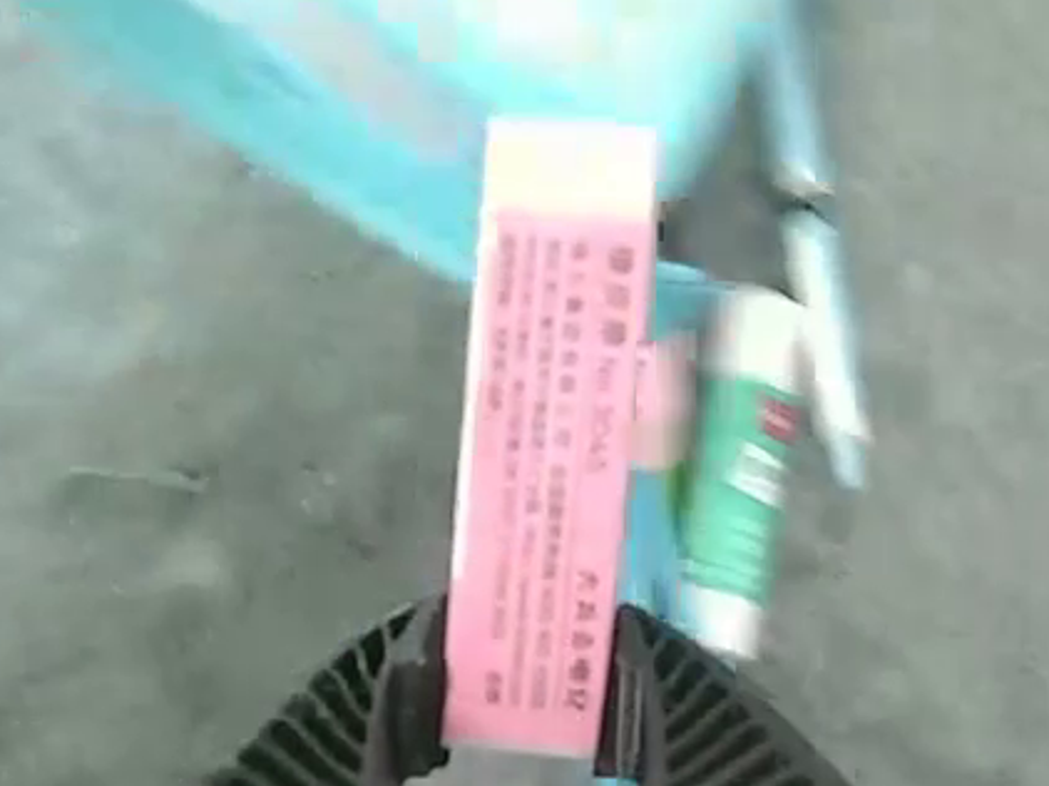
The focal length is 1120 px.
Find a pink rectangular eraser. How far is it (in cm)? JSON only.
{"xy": [563, 292], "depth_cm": 11.9}
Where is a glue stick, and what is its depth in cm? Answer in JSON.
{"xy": [756, 329], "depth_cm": 25.6}
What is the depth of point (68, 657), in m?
0.233
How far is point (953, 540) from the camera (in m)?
0.266
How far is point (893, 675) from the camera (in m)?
0.256
